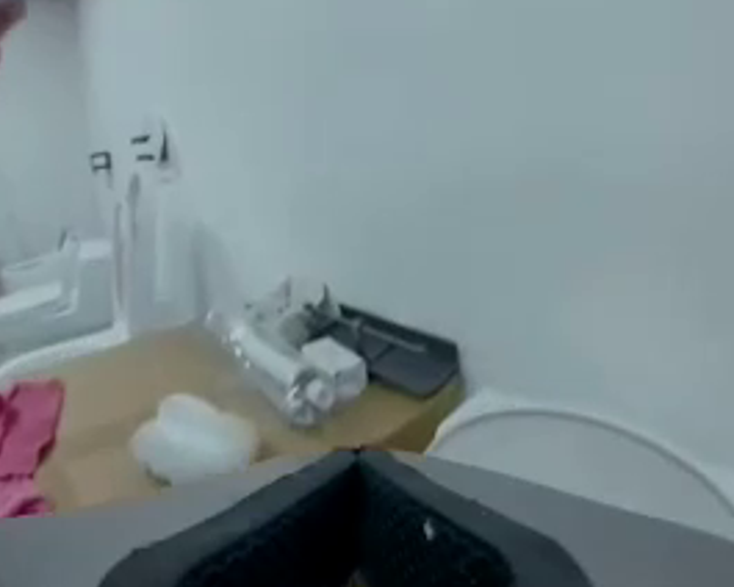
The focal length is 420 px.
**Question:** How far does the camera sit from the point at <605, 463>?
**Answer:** I'd say 321mm.

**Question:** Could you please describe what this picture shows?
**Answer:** A dark gripper points toward a tan surface by a pale wall, holding a pink cloth, a soft-looking white object, and a cluster of clear plastic-looking, white and dark grey items, with a white rounded object to the right.

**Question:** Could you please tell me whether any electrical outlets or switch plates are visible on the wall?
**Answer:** Yes, there are outlet-like fittings on the wall toward the left.

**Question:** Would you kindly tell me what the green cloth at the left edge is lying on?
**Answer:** The cloth at the left edge is actually pink, and it is lying on a tan, cardboard-like surface.

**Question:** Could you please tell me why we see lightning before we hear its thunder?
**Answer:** Light travels through air much faster than sound does, so the flash reaches us first.

